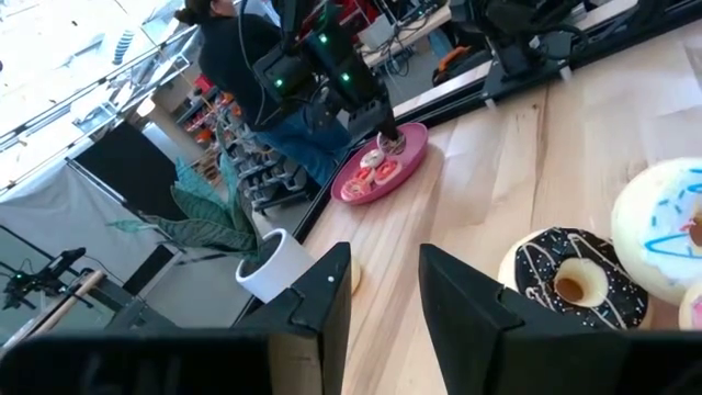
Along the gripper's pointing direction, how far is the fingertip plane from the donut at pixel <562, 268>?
9.7 cm.
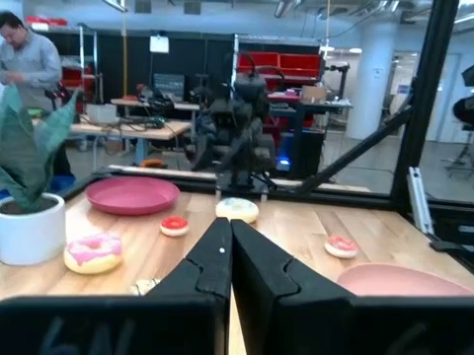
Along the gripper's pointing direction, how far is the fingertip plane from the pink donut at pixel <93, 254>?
27.5 cm.
